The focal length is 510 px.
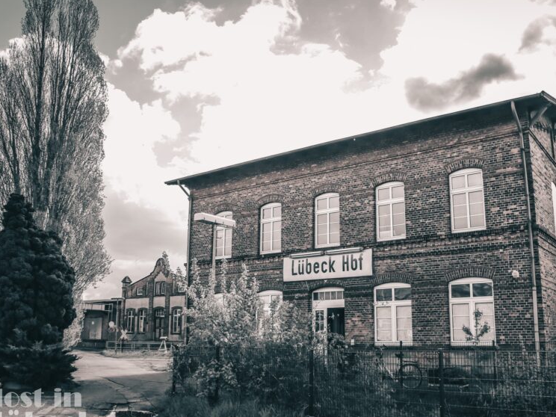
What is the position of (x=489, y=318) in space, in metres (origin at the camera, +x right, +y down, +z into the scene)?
(5.60, 2.92, 12.99)

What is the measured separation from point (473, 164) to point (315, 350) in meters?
7.51

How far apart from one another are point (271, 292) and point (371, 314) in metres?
4.02

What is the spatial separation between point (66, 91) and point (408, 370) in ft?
58.3

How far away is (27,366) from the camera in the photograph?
1366cm

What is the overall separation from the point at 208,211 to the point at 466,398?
46.0 feet

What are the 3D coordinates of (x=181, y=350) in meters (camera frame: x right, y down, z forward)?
(-2.20, 3.29, 11.76)

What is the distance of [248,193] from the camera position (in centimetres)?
1923

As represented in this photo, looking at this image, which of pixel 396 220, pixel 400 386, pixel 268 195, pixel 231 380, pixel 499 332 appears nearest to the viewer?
pixel 400 386

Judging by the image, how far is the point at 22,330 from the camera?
45.4ft

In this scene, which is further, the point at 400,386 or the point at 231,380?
the point at 231,380

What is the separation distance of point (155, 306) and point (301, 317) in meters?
35.6

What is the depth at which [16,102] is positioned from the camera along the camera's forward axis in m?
20.0

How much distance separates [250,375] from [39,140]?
14098 mm

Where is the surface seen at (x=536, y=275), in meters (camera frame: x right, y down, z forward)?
(6.61, 1.71, 12.49)

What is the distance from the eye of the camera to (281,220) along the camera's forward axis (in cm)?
1809

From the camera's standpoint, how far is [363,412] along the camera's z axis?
8.71m

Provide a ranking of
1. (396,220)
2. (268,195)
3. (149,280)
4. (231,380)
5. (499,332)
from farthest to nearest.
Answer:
(149,280)
(268,195)
(396,220)
(499,332)
(231,380)

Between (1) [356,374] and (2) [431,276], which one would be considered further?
(2) [431,276]

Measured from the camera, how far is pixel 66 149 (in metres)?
20.1

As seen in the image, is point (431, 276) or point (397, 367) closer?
point (397, 367)

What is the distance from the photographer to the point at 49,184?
19460mm

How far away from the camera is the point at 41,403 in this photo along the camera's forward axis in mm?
12472
